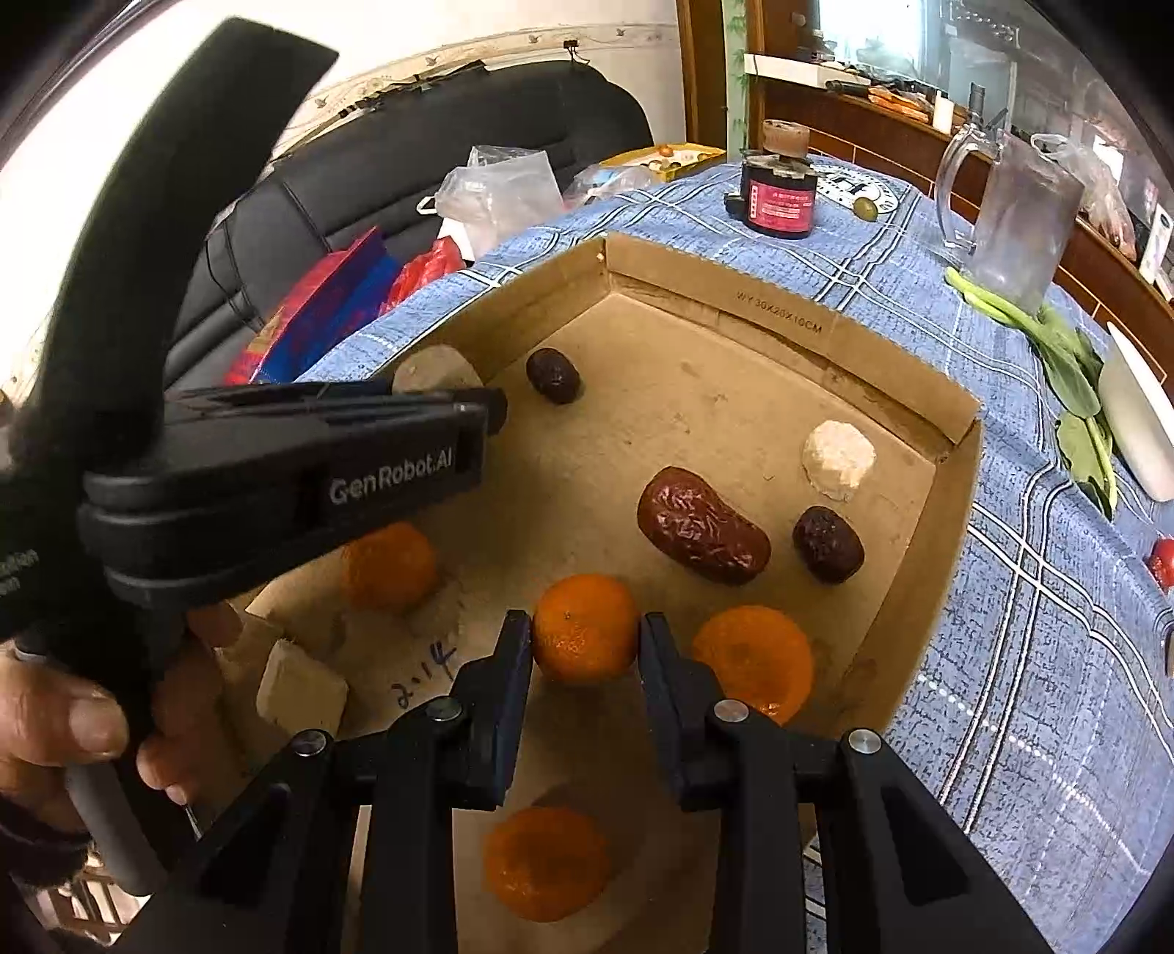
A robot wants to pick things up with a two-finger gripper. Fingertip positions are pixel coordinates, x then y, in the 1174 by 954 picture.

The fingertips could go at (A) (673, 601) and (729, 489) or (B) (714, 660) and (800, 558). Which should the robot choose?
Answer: A

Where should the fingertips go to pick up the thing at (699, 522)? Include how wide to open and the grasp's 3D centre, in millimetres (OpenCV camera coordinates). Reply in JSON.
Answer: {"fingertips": [[654, 593], [736, 500]], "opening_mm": 45, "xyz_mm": [39, 13, 144]}

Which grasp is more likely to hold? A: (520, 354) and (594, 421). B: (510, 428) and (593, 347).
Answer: A

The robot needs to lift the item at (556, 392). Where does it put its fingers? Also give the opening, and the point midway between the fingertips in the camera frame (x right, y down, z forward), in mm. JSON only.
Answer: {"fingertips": [[520, 354], [599, 418]], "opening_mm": 59, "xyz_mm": [-10, -54, 193]}

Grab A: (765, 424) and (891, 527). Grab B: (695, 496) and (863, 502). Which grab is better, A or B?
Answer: A

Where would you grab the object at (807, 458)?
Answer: [[780, 435], [883, 500]]

